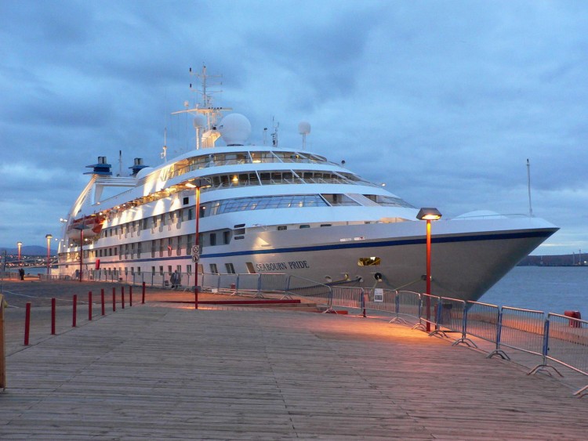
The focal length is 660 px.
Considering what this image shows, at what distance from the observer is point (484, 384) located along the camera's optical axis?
32.1 feet

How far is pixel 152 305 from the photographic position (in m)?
22.9

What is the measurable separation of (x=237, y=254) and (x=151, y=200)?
1764 centimetres

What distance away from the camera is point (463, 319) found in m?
15.1

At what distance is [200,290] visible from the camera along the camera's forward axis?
33156 millimetres

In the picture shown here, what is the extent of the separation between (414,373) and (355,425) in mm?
3947

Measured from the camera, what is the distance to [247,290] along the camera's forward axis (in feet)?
101

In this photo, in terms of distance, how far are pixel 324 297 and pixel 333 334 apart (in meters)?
12.8

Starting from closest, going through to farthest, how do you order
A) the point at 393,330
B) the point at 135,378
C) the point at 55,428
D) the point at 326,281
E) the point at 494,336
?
the point at 55,428 → the point at 135,378 → the point at 494,336 → the point at 393,330 → the point at 326,281

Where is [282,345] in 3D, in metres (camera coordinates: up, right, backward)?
(-2.47, -0.22, -12.89)

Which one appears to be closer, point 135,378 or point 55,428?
point 55,428

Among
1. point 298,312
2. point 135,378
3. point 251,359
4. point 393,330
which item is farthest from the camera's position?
point 298,312

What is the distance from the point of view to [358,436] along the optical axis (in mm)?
6262

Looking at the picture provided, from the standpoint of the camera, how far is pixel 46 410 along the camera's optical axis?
263 inches

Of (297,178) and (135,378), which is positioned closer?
(135,378)

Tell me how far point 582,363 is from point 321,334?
6266mm

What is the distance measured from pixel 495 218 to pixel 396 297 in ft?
19.7

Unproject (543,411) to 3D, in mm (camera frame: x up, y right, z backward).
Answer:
(-2337, 3050, -8008)

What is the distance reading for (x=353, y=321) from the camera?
20203mm

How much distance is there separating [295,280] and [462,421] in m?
22.6

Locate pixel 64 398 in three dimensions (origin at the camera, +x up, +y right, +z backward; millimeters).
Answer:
(-1958, -2522, -7211)

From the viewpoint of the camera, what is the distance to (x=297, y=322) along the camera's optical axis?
61.0 feet

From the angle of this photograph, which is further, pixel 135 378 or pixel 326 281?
pixel 326 281
